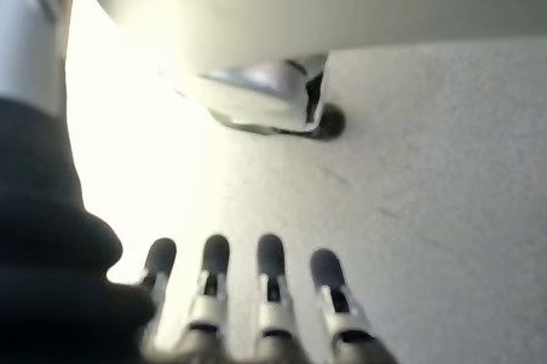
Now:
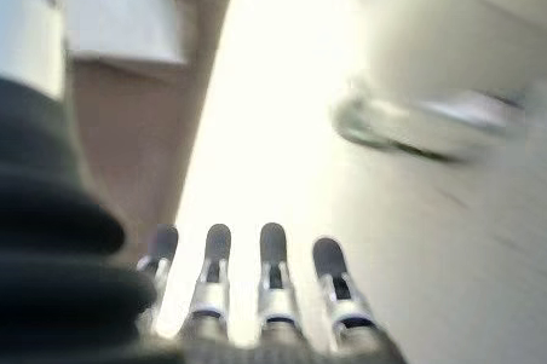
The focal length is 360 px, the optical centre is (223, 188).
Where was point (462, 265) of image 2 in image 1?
[338, 237]
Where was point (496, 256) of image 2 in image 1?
[368, 224]
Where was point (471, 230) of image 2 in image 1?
[342, 201]
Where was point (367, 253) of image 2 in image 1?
[249, 240]
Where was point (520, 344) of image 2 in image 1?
[398, 303]
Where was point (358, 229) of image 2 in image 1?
[237, 216]
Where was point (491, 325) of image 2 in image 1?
[371, 291]
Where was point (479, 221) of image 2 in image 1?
[349, 192]
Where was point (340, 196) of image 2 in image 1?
[214, 185]
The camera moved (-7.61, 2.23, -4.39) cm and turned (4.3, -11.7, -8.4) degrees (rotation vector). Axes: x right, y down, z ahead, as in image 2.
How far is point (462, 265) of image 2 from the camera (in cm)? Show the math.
Match in image 1: (338, 237)
Lens distortion: small
Corrected for the turn = (338, 237) rotated by (-4.3, 11.7, 8.4) degrees = (417, 295)
Parallax in x = 417 - 462 = -45 px
Pixels from centre = 417 - 223 = 194 px
Depth = (focal length × move right - pixels from centre × move ahead) / parallax = (360 × (-7.61) - 194 × (-4.39)) / (-45) = (-2739.6 - (-851.66)) / (-45) = -1887.94 / (-45) = 42.0 cm
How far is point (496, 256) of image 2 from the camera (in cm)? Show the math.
Match in image 1: (368, 224)
Lens distortion: small
Corrected for the turn = (368, 224) rotated by (-4.3, 11.7, 8.4) degrees = (455, 287)
Parallax in x = 455 - 496 = -41 px
Pixels from centre = 455 - 223 = 232 px
Depth = (focal length × move right - pixels from centre × move ahead) / parallax = (360 × (-7.61) - 232 × (-4.39)) / (-41) = (-2739.6 - (-1018.48)) / (-41) = -1721.12 / (-41) = 42.0 cm
